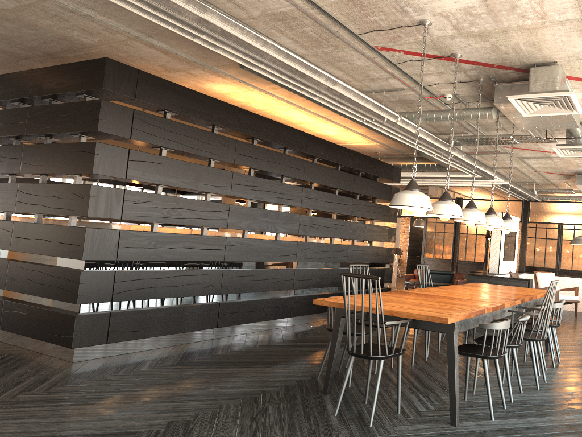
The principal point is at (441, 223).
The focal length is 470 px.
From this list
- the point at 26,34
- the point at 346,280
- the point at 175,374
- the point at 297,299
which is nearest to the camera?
the point at 175,374

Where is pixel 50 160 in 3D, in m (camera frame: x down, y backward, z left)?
(-0.60, -4.51, 3.73)

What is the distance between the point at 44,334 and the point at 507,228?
4.89 m

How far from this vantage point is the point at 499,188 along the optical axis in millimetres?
10833

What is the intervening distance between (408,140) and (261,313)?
9.88 feet

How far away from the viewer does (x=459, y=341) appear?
256 inches

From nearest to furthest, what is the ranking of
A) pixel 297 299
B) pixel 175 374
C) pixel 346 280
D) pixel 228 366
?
pixel 175 374 → pixel 228 366 → pixel 297 299 → pixel 346 280

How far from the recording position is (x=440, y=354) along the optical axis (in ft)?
18.5

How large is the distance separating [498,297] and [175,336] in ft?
11.4

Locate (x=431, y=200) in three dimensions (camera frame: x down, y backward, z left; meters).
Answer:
(-0.67, -14.00, 0.29)

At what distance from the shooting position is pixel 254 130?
5.86 m

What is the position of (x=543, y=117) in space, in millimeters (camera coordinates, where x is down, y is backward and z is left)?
(-1230, -5506, -1192)

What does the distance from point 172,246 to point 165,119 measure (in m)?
1.30

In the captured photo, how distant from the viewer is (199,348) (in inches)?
198

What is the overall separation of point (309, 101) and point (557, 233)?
29.1 feet

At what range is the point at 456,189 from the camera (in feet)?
47.5

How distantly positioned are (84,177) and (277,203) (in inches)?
85.7

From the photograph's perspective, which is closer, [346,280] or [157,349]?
[157,349]

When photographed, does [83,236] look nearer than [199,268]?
Yes

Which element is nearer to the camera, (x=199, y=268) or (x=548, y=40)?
(x=548, y=40)

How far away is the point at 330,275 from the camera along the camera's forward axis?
736 centimetres

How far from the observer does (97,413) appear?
3122 mm

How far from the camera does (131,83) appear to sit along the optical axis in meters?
4.47
